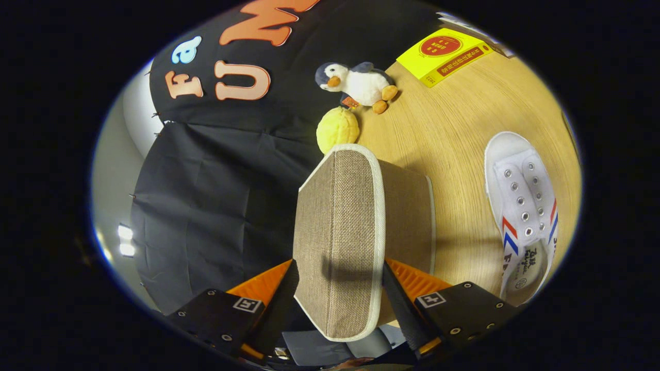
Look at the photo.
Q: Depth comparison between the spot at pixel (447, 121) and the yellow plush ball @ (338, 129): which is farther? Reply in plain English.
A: Of the spot at pixel (447, 121) and the yellow plush ball @ (338, 129), the one with the larger depth is the yellow plush ball @ (338, 129).
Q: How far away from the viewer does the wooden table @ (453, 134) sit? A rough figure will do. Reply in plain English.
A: The wooden table @ (453, 134) is at a depth of 220 millimetres.
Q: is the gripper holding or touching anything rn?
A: Its jaws are on either side of the brown woven box and look to be gripping it or about to, though contact isn't certain.
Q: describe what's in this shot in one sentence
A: A fisheye view of a wood-grain tabletop with a brown woven box with pale trim between two gripper jaws, plus a plush penguin, a yellow ball, a yellow packet and a white sneaker, with black cloth and colourful letters to the left.
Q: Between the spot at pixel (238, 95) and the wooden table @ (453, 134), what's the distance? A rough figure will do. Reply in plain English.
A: As the crow flies, the spot at pixel (238, 95) to the wooden table @ (453, 134) is 929 millimetres.
